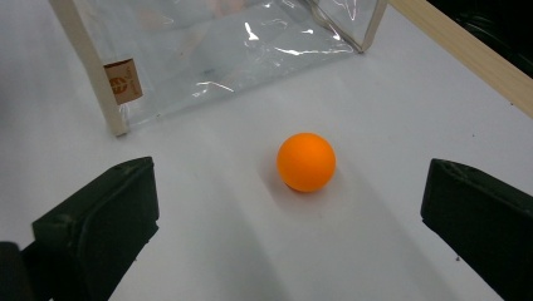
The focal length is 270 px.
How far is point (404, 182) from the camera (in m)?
0.207
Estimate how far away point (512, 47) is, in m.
1.295
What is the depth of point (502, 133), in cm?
24.3
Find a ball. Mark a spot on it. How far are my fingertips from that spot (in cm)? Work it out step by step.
Where the fingertips would meet: at (287, 171), depth ~ 11.2 cm
Ball: at (304, 162), depth ~ 17.0 cm
Ahead = object depth - fingertip depth = 17.0 - 11.2 = 5.8 cm
Right of the fingertips ~ 1.6 cm
Down from the fingertips ~ -0.1 cm
Distance = sqrt(ahead**2 + right**2 + down**2) = sqrt(5.8**2 + 1.6**2 + (-0.1)**2) = 6.0 cm
